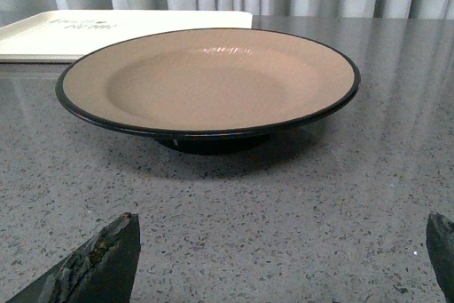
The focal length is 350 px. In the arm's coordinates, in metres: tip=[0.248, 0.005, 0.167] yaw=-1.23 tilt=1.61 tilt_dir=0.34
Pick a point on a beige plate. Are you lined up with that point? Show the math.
Beige plate: pixel (206, 77)
Where the gripper would land if lowered vertically: below the picture
Error right in the picture ≈ -0.049 m
Error up in the picture ≈ 0.248 m
Picture right, in the arm's axes = (cos(yaw), sin(yaw)) = (cos(-1.23), sin(-1.23)) = (0.334, -0.942)
Picture up, in the arm's axes = (-sin(yaw), cos(yaw)) = (0.942, 0.334)
Move = error right · picture right + error up · picture up = -0.049 · (0.334, -0.942) + 0.248 · (0.942, 0.334) = (0.217, 0.129) m
Goal = tip + move = (0.248, 0.005) + (0.217, 0.129) = (0.465, 0.134) m
Length of the move = √(0.217² + 0.129²) = 0.252 m
Lined up (within 0.02 m)? 0.252 ≥ 0.02, so no
